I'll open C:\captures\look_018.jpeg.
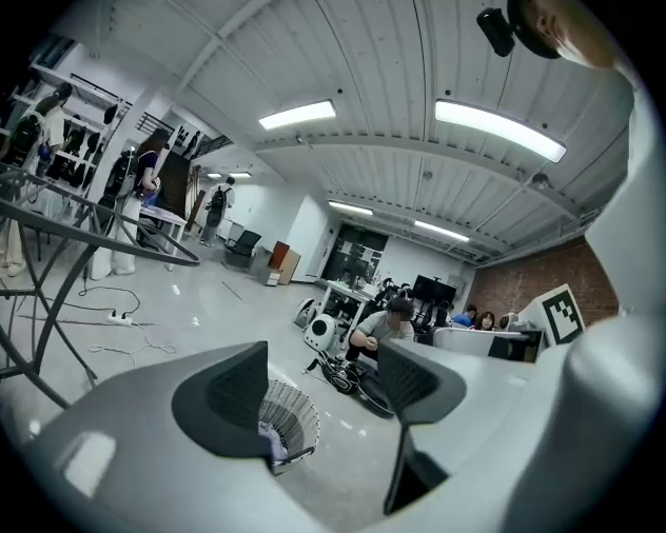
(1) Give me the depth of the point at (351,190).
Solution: The scene depth at the point at (351,190) is 3.78 meters.
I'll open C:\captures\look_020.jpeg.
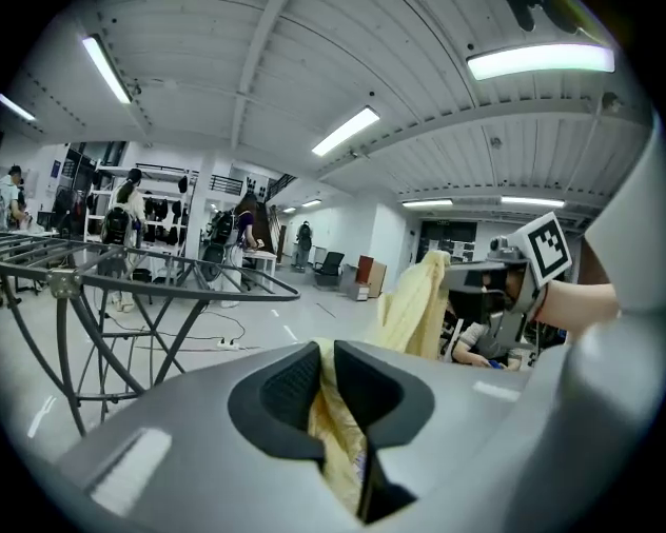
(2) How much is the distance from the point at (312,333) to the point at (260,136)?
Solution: The 3D distance between the point at (312,333) and the point at (260,136) comes to 3.41 meters.
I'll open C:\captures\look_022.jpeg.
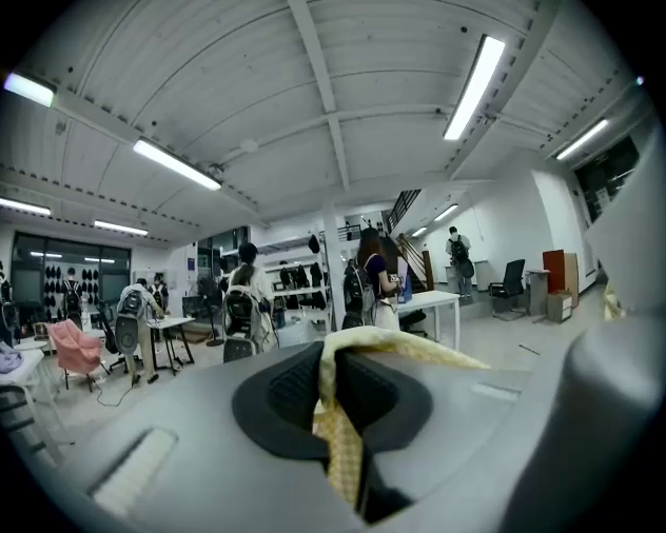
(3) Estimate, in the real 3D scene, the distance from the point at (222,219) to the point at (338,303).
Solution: Measured in 3D, the distance from the point at (222,219) to the point at (338,303) is 3.35 meters.
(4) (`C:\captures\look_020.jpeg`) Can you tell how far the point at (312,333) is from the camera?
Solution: The point at (312,333) sits 1.83 meters from the camera.
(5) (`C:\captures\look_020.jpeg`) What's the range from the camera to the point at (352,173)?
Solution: In camera coordinates, the point at (352,173) has a depth of 3.43 meters.
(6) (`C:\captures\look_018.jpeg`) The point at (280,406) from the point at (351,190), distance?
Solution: The point at (280,406) and the point at (351,190) sit about 4.18 meters from each other.
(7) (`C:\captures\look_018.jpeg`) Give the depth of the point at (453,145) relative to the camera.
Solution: From where the picture was taken, the point at (453,145) is about 1.39 meters away.
